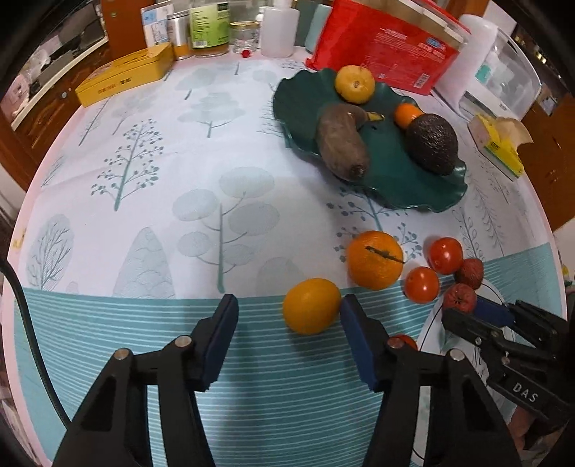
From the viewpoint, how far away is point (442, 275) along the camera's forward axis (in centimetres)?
16.0

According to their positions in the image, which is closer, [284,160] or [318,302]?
[318,302]

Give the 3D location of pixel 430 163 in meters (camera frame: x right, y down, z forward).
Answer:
(0.149, -0.083, 0.182)

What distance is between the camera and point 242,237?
5.98 inches

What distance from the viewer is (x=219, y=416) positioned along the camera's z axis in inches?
4.06

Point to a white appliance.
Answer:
[496,75]

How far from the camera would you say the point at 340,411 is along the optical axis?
112 millimetres

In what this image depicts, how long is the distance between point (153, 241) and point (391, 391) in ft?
0.541

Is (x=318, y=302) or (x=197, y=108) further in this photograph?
(x=197, y=108)

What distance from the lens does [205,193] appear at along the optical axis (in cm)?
16.2

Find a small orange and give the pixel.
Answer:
[311, 305]

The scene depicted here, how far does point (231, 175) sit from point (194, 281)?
0.293 feet

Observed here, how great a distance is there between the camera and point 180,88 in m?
0.226

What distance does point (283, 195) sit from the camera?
169mm

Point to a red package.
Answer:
[388, 43]

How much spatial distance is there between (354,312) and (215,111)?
237 mm

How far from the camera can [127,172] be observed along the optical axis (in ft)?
0.532

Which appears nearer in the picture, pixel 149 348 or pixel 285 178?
pixel 149 348

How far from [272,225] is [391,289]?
0.331 feet

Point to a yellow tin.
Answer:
(125,77)

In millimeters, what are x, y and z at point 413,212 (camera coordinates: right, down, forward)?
(119, -29, 182)
